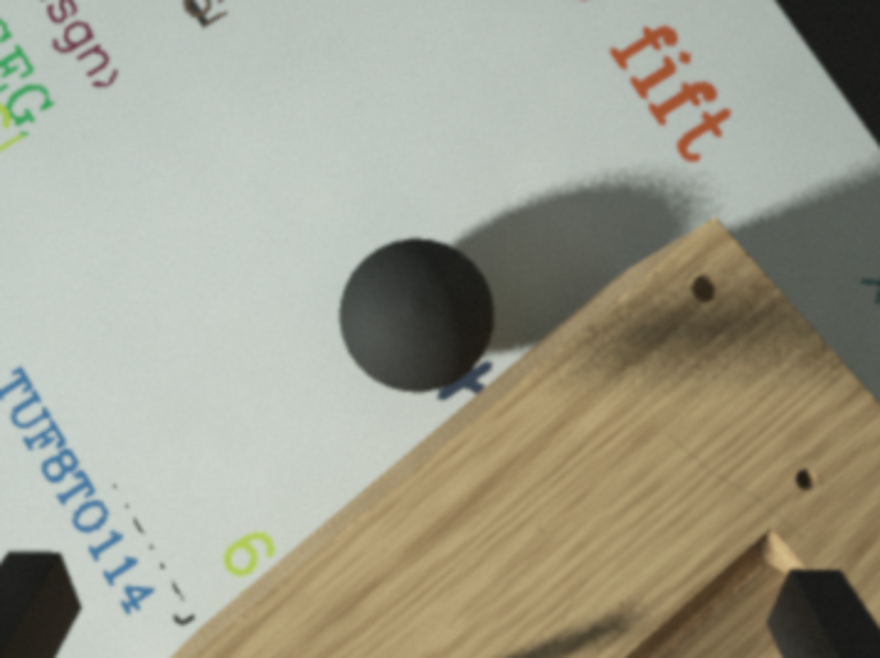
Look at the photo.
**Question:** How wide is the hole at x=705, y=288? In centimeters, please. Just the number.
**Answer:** 0.6

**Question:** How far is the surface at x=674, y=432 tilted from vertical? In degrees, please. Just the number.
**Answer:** 90

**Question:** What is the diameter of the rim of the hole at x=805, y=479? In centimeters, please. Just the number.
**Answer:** 0.4

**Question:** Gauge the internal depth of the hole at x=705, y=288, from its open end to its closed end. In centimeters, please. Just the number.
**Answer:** 0.5

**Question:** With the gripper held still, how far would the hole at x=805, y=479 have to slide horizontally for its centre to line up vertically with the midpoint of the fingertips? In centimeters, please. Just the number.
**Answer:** 7.5

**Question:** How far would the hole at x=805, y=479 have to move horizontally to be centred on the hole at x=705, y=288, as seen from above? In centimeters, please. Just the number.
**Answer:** 4.2

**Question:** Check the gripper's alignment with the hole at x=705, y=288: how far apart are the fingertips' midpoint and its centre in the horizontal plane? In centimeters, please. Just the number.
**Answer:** 7.3

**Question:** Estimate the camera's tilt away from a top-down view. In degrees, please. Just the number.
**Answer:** 5

